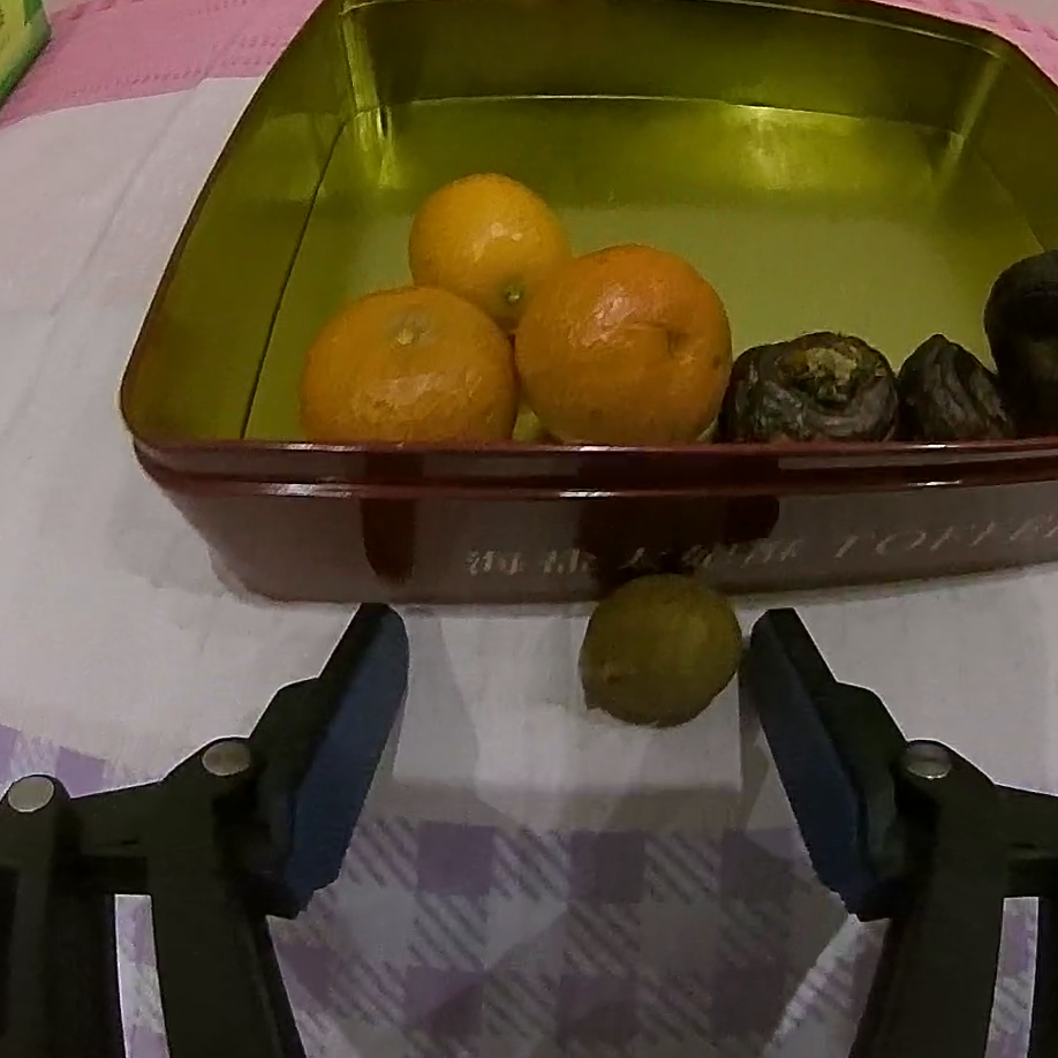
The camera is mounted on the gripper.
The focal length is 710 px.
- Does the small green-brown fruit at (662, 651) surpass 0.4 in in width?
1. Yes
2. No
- 1. Yes
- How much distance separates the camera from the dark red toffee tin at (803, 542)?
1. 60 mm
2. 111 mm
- 2. 111 mm
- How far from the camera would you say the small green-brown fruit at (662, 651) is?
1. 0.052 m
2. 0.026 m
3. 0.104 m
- 3. 0.104 m
